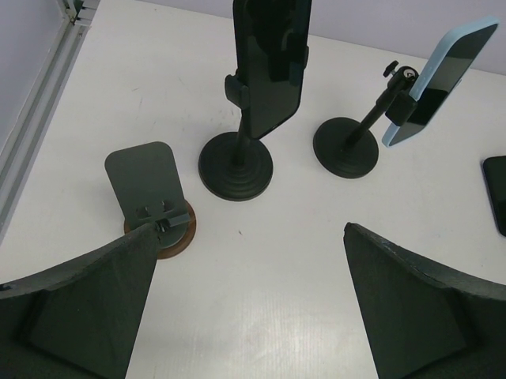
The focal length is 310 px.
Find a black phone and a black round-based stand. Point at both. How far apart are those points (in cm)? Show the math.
Black phone: pixel (494, 166), depth ≈ 55.6 cm
Black round-based stand: pixel (350, 161), depth ≈ 49.5 cm
Gap in the image plane ≈ 28.1 cm
Depth gap = 55.6 − 49.5 = 6.1 cm
Straight-line distance = √(gap in the image plane² + depth gap²) = √(28.1² + 6.1²) = 28.8 cm
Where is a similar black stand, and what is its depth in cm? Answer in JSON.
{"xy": [345, 145], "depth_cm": 50.2}
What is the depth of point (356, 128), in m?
0.471
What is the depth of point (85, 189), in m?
0.420
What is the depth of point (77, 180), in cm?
42.4
